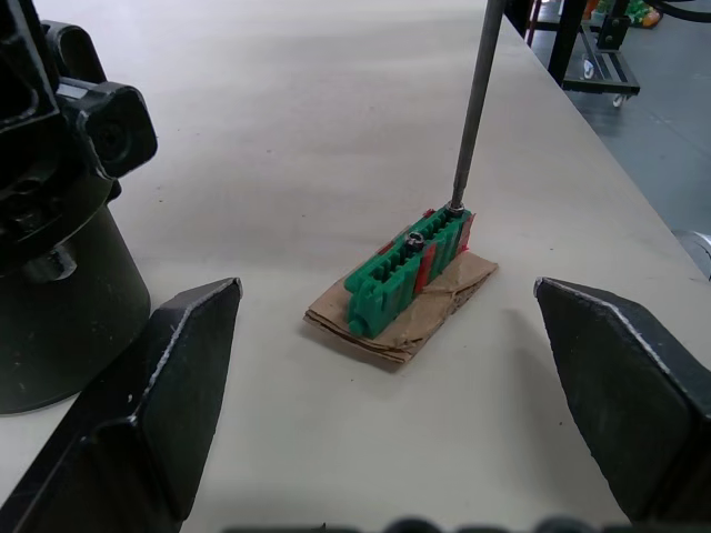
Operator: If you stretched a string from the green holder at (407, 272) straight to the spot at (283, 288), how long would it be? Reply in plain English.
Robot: The distance is about 0.033 m.
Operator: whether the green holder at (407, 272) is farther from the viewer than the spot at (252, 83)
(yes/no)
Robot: No
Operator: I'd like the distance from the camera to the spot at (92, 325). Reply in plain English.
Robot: Maybe 0.091 m.
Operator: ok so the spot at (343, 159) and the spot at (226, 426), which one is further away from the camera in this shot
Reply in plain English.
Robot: The spot at (343, 159) is deeper.
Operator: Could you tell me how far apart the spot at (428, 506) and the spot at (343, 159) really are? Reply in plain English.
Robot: Straight line: 0.121 m.
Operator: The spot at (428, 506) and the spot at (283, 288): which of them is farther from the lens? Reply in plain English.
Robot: That would be the spot at (283, 288).
